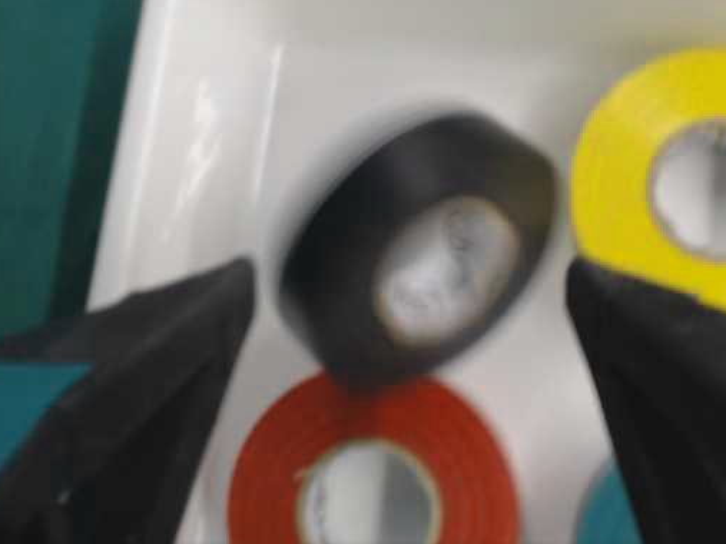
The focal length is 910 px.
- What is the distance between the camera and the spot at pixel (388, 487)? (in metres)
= 0.240
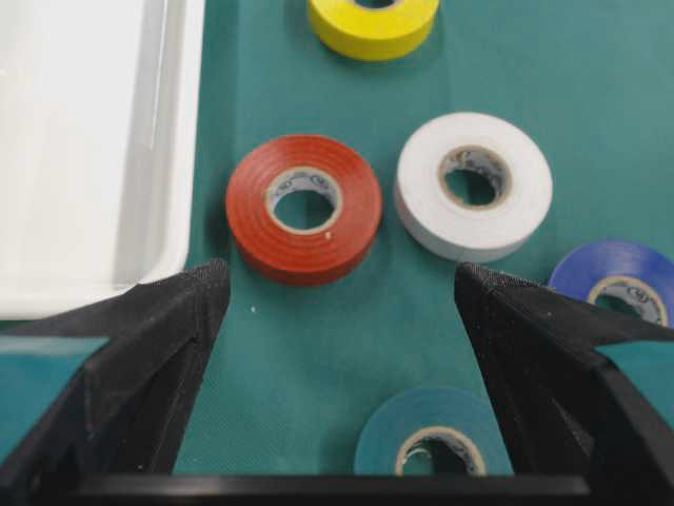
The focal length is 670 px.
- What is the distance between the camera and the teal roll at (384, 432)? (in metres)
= 0.289
